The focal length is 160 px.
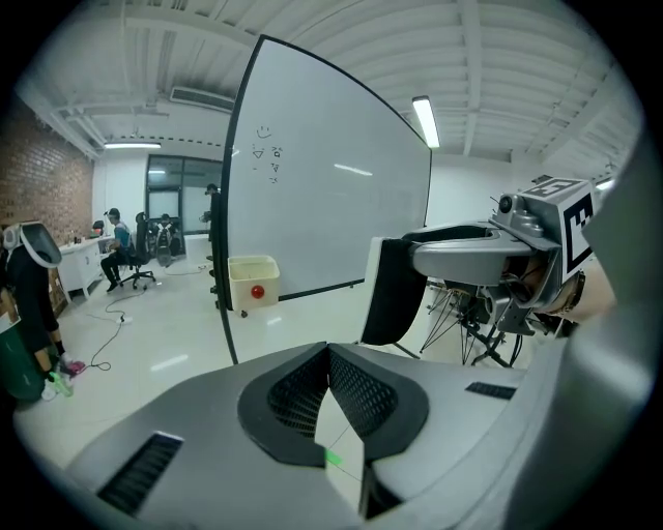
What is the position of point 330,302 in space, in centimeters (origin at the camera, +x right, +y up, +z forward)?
(2.9, -56.0, 209.4)

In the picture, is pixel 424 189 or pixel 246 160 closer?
pixel 246 160

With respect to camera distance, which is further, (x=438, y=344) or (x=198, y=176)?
(x=198, y=176)

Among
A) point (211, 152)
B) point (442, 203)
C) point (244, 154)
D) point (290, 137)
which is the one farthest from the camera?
point (211, 152)

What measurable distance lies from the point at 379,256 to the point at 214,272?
413 mm

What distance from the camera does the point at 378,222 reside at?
2.283 ft

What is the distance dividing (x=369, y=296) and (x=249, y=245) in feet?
1.224

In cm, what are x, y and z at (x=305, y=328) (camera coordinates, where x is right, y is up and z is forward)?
(-24.7, -69.8, 154.5)

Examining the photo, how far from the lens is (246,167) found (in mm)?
336

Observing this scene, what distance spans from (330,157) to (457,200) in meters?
3.265

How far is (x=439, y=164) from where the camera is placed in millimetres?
2487

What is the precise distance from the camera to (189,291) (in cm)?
179.9

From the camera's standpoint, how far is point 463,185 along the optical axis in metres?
2.282

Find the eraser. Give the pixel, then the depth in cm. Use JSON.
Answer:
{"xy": [394, 293], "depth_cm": 12.9}

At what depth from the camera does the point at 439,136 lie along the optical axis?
195.8 cm

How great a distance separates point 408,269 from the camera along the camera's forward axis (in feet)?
0.404

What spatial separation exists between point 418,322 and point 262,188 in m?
2.120

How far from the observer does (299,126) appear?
1.237 feet
